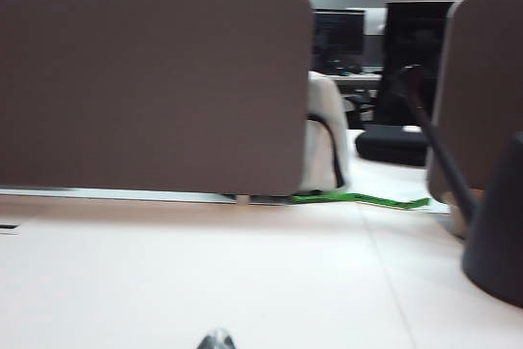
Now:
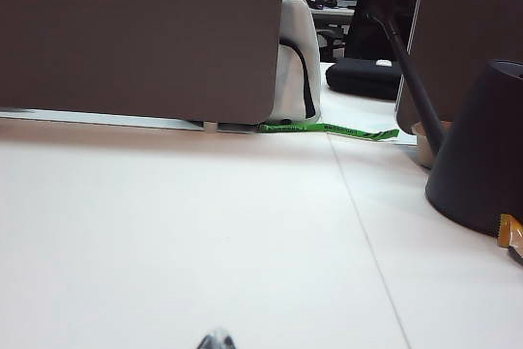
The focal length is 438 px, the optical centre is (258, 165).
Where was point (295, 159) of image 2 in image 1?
[326, 230]
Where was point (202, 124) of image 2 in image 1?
[234, 197]
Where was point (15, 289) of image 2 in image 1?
out of view
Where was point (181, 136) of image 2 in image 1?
[214, 210]
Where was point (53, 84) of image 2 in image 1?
[97, 164]
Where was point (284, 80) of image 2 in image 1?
[313, 153]
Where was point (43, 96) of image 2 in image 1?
[88, 175]
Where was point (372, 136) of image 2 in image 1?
[404, 205]
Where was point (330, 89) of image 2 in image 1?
[359, 157]
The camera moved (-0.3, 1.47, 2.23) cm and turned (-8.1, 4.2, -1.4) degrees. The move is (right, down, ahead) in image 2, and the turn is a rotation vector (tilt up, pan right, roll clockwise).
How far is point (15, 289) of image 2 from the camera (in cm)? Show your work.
Match in image 1: out of view, so can't triangulate
Depth by eye: about 35.8 cm
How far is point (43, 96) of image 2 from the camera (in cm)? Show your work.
Match in image 1: (88, 175)
Lens distortion: small
Corrected for the turn = (88, 175) rotated by (8.1, -4.2, 1.4) degrees = (49, 107)
Disparity in y = 107 - 96 = 11 px
Pixels from centre = 107 - 165 = -58 px
Depth = (focal length * move down - pixels from centre * move ahead) / disparity = (438 * 1.47 - (-58) * 2.23) / 11 = (643.86 - (-129.34)) / 11 = 773.2 / 11 = 70.3 cm
